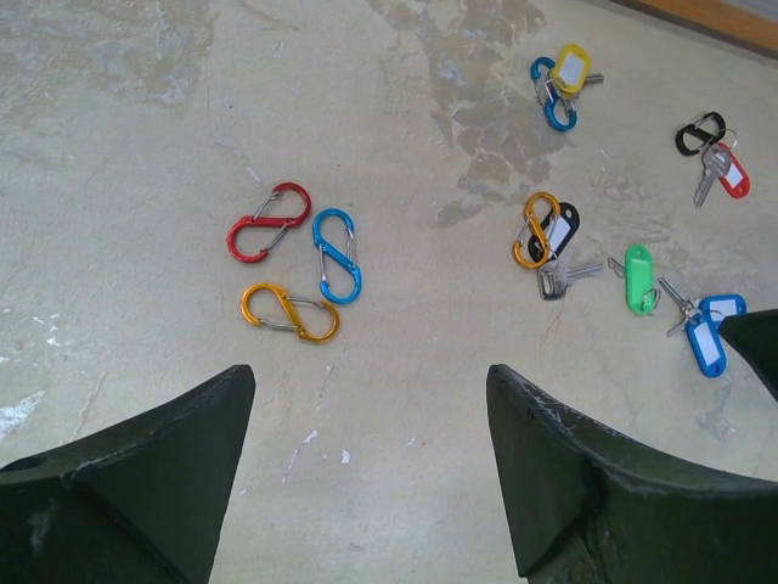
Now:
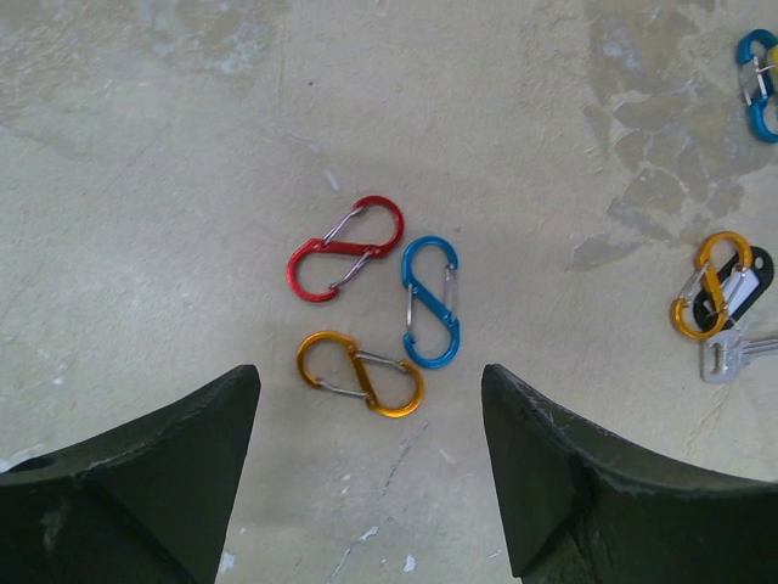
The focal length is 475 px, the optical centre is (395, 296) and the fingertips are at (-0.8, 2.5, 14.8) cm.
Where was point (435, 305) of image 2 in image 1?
[341, 258]
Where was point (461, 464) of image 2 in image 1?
[375, 377]
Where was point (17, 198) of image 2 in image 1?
[7, 202]
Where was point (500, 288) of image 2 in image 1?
[387, 244]
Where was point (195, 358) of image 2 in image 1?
[161, 313]
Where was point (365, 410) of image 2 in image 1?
[297, 341]
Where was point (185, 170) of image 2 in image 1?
[141, 174]
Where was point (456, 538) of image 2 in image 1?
[378, 434]
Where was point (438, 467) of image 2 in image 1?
[358, 381]
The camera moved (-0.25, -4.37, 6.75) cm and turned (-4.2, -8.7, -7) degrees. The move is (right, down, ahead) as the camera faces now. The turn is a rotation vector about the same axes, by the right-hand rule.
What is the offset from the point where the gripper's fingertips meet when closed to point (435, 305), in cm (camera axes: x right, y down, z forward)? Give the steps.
Match in image 1: (341, 258)
Lens distortion: small
Without the rotation = (341, 258) rotated by (4.2, 8.7, 7) degrees = (420, 221)
Parallax in y = 221 - 305 = -84 px
Pixels from centre = 221 - 296 = -75 px
Depth = (focal length * move down - pixels from centre * move ahead) / parallax = (475 * (-4.37) - (-75) * 6.75) / (-84) = (-2075.75 - (-506.25)) / (-84) = -1569.5 / (-84) = 18.7 cm
Right of the camera = (x - centre x) * depth / focal length = (435 - 395) * 18.7 / 475 = 1.6 cm
Down from the camera = (y - centre y) * depth / focal length = (305 - 296) * 18.7 / 475 = 0.4 cm
Offset = (right, down, depth) - fingertips = (1.6, 0.4, 18.7) - (-0.8, 2.5, 14.8) = (2.4, -2.1, 3.9) cm
Between the fingers? no
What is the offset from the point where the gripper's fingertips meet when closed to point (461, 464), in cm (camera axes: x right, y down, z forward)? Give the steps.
Match in image 1: (375, 377)
Lens distortion: small
Without the rotation = (375, 377) rotated by (4.2, 8.7, 7) degrees = (439, 343)
Parallax in y = 343 - 464 = -121 px
Pixels from centre = 343 - 296 = 47 px
Depth = (focal length * move down - pixels from centre * move ahead) / parallax = (475 * (-4.37) - 47 * 6.75) / (-121) = (-2075.75 - 317.25) / (-121) = -2393 / (-121) = 19.8 cm
Right of the camera = (x - centre x) * depth / focal length = (461 - 395) * 19.8 / 475 = 2.8 cm
Down from the camera = (y - centre y) * depth / focal length = (464 - 296) * 19.8 / 475 = 7.0 cm
Offset = (right, down, depth) - fingertips = (2.8, 7.0, 19.8) - (-0.8, 2.5, 14.8) = (3.6, 4.5, 5.0) cm
Between the fingers? no
